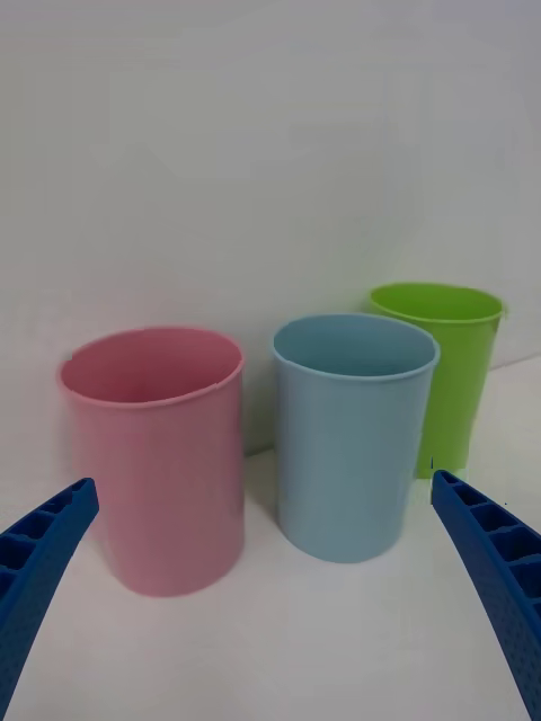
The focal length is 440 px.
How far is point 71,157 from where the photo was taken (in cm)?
39.7

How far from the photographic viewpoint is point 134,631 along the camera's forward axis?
396 millimetres

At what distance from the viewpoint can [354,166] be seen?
53.1 cm

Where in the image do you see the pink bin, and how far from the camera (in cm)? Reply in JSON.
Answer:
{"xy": [156, 456], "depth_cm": 35.3}

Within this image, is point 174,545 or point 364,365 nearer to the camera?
point 174,545

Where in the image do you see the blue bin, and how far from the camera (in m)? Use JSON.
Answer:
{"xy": [353, 434], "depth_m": 0.391}

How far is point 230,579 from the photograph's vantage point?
0.445 metres

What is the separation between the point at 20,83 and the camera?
363 millimetres

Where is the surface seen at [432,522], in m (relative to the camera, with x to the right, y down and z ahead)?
(0.189, 0.184, 0.509)

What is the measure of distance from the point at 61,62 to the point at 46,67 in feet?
0.042

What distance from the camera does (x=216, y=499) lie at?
40.2 centimetres

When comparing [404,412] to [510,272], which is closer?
[404,412]

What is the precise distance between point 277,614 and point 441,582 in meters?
0.166

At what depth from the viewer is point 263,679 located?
1.176 ft

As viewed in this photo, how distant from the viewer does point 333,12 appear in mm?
455

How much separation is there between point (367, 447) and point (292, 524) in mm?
137

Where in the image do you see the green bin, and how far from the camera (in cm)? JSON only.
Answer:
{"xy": [452, 361], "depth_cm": 50.6}

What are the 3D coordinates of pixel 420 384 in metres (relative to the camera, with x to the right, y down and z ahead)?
(0.133, 0.019, 0.387)

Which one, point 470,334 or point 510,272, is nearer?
point 470,334

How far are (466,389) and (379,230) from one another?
0.232 meters
